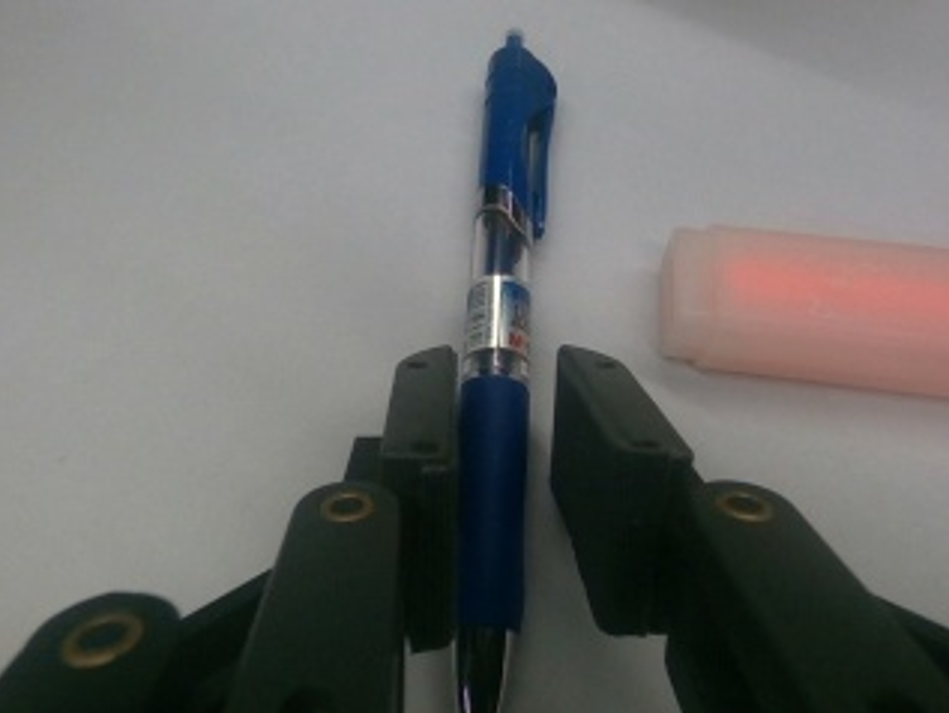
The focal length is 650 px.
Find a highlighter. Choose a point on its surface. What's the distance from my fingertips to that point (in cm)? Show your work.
Where the fingertips would meet: at (486, 397), depth ≈ 11.2 cm
Highlighter: at (860, 313), depth ≈ 10.8 cm
Forward = object depth - fingertip depth = 10.8 - 11.2 = -0.4 cm
Right of the fingertips ≈ 6.2 cm
Down from the fingertips ≈ -1.4 cm
Straight-line distance = sqrt(forward^2 + right^2 + down^2) = sqrt((-0.4)^2 + 6.2^2 + (-1.4)^2) = 6.4 cm
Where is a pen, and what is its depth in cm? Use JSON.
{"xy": [510, 172], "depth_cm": 12.1}
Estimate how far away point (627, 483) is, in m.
0.07
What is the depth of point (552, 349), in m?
0.11
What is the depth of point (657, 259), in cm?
13.0
